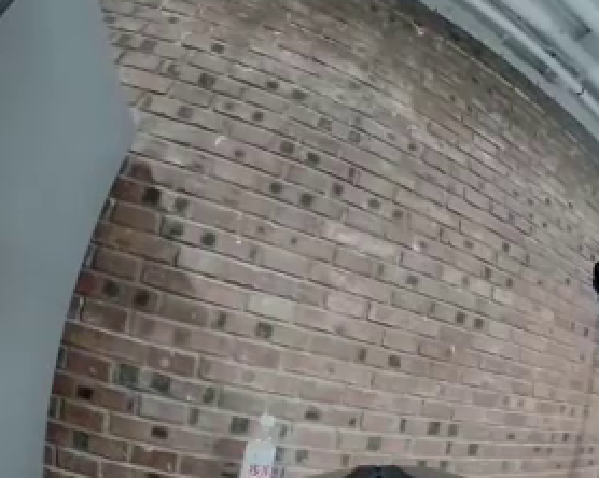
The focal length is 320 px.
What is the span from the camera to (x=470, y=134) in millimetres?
1061

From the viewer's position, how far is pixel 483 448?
782mm

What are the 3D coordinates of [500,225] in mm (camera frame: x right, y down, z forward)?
(683, -74, 995)

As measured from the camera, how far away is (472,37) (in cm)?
122.0

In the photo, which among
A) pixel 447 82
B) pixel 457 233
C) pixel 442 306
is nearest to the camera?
pixel 442 306

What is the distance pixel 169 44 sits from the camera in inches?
35.06

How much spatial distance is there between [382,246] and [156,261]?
22.38 inches

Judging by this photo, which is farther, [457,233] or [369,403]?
[457,233]

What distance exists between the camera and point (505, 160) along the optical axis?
3.534 feet

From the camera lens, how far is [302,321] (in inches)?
30.68

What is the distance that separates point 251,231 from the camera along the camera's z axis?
810 millimetres

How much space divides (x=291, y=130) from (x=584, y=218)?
132.4 cm

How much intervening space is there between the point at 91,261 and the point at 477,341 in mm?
1069

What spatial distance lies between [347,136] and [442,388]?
785mm

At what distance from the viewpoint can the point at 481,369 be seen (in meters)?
0.848

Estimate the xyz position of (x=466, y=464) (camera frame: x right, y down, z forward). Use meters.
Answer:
(0.502, 0.691, 0.758)

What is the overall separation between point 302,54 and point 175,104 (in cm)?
39.9

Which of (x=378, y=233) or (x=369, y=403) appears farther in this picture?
(x=378, y=233)

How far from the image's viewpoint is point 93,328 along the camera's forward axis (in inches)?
26.82

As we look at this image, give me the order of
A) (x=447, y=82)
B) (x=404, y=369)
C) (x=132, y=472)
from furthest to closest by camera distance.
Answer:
(x=447, y=82) > (x=404, y=369) > (x=132, y=472)

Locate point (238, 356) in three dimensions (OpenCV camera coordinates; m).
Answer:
(-0.149, 0.266, 0.729)

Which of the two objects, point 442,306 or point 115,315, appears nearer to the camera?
point 115,315

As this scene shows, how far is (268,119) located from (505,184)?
83.6cm
